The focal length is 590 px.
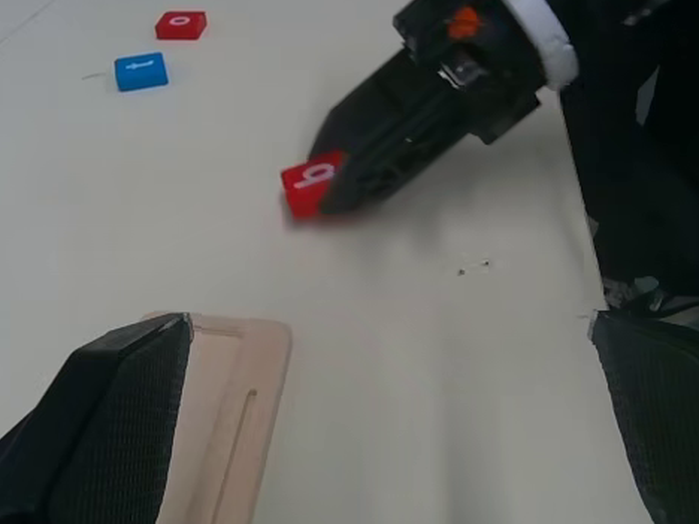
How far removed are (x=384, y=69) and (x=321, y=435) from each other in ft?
0.503

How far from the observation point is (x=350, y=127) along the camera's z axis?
259mm

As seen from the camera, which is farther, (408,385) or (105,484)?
(408,385)

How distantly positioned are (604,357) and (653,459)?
2.1cm

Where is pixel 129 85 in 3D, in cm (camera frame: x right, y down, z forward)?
(-14.4, -11.6, 38.4)

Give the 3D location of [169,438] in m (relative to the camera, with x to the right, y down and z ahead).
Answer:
(-0.029, 0.028, 0.091)

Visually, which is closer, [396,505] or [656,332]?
[656,332]

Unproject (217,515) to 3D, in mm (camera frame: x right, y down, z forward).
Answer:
(-42, 81, 182)

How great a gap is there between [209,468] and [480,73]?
17.3cm

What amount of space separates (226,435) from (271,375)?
29mm

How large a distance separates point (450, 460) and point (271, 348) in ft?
0.262

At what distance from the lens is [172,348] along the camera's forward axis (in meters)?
0.093

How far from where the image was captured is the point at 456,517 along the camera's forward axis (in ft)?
0.606

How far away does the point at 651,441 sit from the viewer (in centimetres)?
8.4

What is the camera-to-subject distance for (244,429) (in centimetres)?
20.4

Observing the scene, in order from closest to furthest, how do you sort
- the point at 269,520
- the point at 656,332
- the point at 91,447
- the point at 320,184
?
the point at 91,447 → the point at 656,332 → the point at 269,520 → the point at 320,184

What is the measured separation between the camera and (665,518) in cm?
8.0

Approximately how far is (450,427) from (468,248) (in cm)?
9.8

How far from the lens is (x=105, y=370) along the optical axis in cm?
7.2

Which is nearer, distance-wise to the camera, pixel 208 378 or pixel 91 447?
pixel 91 447

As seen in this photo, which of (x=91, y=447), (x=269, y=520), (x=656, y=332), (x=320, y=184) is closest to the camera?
(x=91, y=447)

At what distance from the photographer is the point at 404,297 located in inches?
10.06

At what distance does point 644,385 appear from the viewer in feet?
0.285
